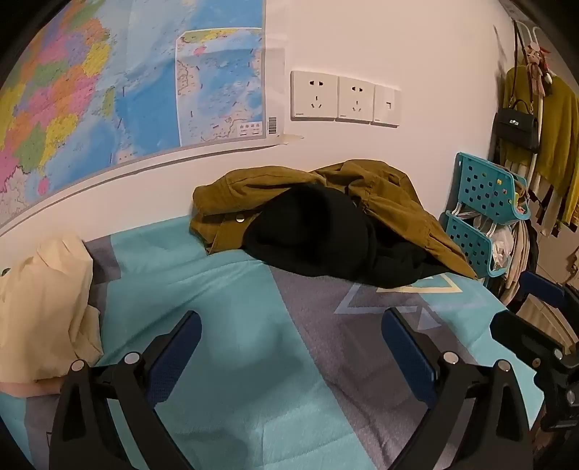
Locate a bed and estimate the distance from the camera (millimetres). column 224, row 289, 255 mm
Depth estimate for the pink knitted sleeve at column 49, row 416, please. I'd need a view that shows the pink knitted sleeve, and this one doesn't.
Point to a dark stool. This photo doesn't show any dark stool.
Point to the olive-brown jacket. column 394, row 203
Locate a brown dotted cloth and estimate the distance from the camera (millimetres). I can't spot any brown dotted cloth.
